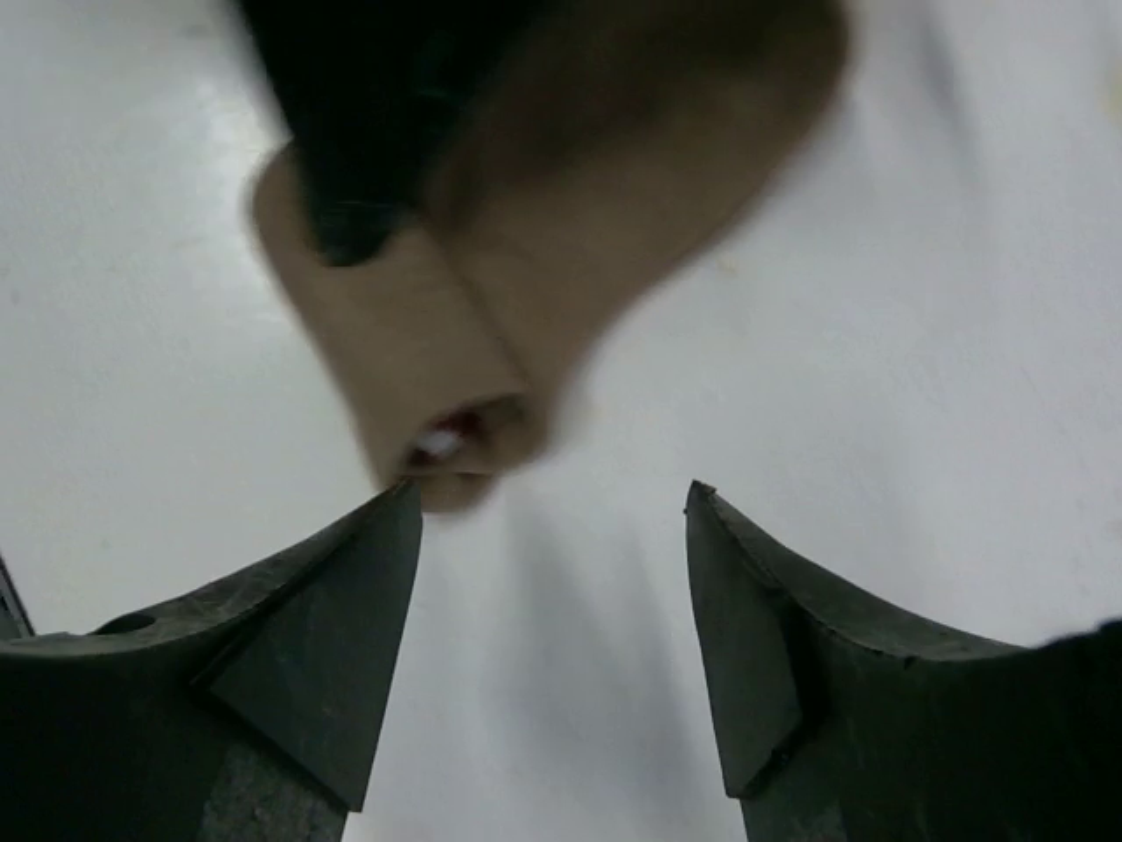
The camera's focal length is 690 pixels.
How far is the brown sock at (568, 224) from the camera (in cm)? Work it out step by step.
True span ≈ 17.1 cm
Edge pixels: (324, 357), (836, 80)
Span in the image = √((836 - 324)² + (357 - 80)²) = 582 px
Distance = focal length × true span / span in the image = 690 × 17.1 / 582 = 20.3 cm
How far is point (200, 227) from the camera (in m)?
0.20
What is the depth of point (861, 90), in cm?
21.0
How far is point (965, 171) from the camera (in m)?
0.21
